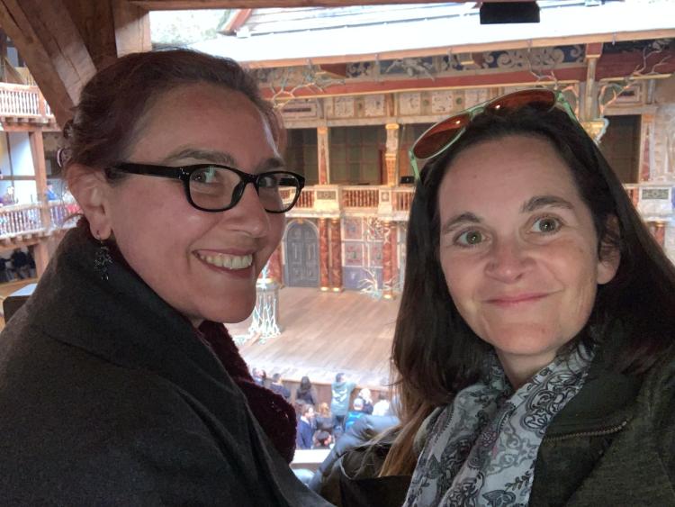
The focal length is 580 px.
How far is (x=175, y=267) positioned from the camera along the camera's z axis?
37.2 inches

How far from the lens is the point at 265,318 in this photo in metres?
9.64

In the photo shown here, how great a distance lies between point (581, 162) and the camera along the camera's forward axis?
1019mm

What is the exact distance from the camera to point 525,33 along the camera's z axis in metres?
6.29

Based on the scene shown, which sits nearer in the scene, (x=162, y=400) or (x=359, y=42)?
(x=162, y=400)

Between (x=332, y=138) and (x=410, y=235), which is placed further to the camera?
(x=332, y=138)

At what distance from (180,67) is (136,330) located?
45 centimetres

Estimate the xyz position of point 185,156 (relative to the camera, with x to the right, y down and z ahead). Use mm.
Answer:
(-246, -157, 938)

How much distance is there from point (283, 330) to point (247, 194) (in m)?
8.97

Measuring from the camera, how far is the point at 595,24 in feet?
20.8

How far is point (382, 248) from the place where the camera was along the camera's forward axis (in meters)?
10.7

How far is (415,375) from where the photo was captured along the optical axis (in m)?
1.32

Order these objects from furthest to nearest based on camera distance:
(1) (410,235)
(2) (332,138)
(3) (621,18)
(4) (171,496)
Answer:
(2) (332,138) → (3) (621,18) → (1) (410,235) → (4) (171,496)

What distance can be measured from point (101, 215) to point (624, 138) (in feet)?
35.0

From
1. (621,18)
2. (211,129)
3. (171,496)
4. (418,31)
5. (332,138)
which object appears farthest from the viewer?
(332,138)

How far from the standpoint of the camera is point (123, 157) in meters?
0.95

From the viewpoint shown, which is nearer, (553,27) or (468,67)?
(553,27)

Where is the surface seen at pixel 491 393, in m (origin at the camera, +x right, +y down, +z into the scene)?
(0.31, 0.28, 1.18)

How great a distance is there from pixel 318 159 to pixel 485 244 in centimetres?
1053

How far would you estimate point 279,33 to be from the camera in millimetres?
9227

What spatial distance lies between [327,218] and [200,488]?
10260 millimetres

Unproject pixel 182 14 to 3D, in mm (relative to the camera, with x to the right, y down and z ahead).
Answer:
(-3187, -4896, 11891)

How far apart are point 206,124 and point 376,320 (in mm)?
9069
